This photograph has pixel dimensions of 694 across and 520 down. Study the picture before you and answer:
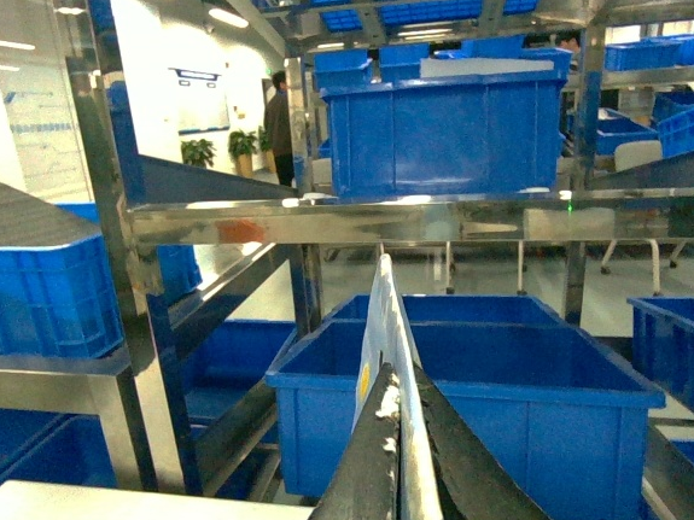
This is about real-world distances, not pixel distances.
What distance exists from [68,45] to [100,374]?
366 millimetres

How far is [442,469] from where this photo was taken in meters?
0.071

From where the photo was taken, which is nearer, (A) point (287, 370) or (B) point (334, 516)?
(B) point (334, 516)

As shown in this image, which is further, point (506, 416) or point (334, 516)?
point (506, 416)

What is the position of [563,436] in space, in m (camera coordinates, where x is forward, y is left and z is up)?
(0.561, -0.253, -0.207)

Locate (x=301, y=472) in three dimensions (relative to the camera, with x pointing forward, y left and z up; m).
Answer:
(0.641, 0.061, -0.282)

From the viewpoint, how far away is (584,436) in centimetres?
55.6

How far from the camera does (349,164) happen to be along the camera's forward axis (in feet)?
2.497

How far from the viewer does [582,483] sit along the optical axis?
0.565 meters

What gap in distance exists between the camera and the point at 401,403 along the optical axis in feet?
0.286

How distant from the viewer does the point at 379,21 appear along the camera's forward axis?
94.8 centimetres

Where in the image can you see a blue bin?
(476, 393)

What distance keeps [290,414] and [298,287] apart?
69.6 cm

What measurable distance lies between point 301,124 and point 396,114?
0.463 metres

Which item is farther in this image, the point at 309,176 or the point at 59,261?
the point at 309,176

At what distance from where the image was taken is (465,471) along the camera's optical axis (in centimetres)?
6.9

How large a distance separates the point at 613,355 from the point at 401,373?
71.2 cm

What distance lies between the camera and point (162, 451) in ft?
1.969
